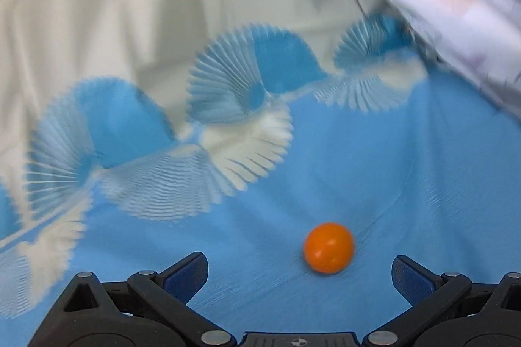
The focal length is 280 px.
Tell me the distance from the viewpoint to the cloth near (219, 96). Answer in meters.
0.382 m

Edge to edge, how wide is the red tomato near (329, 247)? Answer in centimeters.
3.5 cm

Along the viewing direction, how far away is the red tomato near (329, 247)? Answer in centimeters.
19.0 cm

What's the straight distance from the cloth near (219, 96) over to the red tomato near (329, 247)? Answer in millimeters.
291 mm

